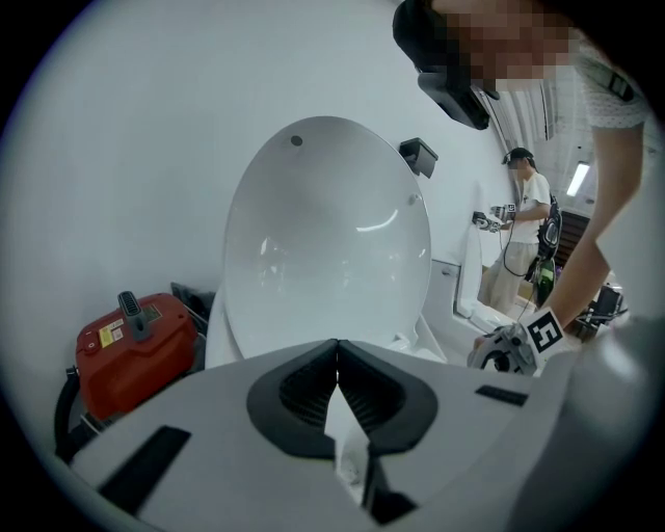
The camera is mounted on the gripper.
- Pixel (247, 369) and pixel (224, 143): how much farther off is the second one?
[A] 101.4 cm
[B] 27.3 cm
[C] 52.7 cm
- [B] 27.3 cm
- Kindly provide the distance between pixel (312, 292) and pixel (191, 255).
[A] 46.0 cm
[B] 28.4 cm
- [A] 46.0 cm
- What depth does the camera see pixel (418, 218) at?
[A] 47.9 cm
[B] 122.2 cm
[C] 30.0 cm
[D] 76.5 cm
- [C] 30.0 cm
